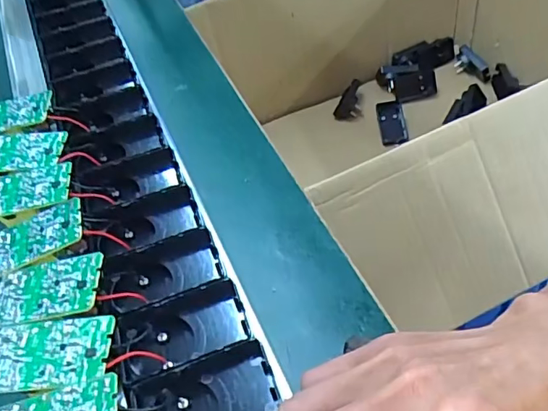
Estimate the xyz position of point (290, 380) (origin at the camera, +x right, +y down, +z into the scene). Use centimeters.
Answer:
(1.1, 11.1, 33.2)

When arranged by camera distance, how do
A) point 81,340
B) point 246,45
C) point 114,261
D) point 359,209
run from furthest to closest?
point 246,45
point 359,209
point 114,261
point 81,340

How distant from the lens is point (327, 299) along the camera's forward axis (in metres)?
0.38

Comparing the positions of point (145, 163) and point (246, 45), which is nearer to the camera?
point (145, 163)

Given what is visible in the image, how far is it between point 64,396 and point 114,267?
9.0cm

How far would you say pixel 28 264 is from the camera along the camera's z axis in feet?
1.03

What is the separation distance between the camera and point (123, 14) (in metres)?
0.70

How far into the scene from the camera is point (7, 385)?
26.8 centimetres

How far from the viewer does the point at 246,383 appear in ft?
0.90

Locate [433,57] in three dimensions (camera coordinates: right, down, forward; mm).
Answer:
(301, -280, 972)

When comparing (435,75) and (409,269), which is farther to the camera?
(435,75)

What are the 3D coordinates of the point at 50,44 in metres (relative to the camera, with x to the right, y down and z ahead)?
(-0.214, -0.155, 0.513)

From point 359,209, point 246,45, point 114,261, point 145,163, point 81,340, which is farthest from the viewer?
point 246,45

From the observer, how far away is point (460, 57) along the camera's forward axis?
0.94 m

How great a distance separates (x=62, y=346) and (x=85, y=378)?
0.03m

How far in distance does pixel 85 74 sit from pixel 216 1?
0.35 m

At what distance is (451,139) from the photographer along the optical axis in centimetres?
51.2

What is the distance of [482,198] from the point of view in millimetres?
521

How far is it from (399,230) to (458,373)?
318 mm

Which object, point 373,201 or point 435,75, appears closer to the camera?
point 373,201

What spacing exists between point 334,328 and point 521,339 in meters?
0.15

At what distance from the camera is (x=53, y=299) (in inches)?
11.52

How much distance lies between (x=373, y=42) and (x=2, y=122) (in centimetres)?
73.8
